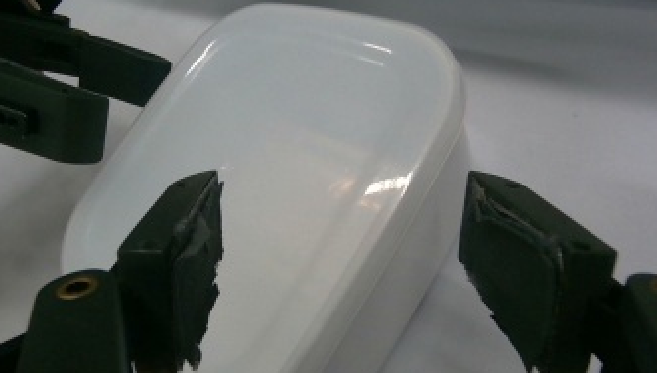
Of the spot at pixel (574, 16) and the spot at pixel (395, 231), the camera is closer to the spot at pixel (395, 231).
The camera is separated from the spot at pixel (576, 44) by 17.2 centimetres.
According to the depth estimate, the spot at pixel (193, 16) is 30.2 centimetres from the camera.
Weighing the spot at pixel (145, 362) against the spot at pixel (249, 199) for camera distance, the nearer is the spot at pixel (145, 362).
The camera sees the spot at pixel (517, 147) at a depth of 16.5 centimetres.
